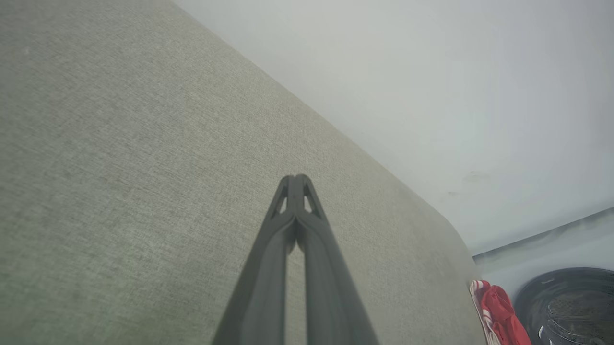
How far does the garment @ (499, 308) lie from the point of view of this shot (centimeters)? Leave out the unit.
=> 41.6
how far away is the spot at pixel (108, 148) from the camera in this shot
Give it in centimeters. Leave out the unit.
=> 16.3
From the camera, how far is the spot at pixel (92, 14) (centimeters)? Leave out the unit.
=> 22.4
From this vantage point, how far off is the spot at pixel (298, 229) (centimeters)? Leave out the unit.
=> 7.8
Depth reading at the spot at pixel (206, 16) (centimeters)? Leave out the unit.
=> 52.6
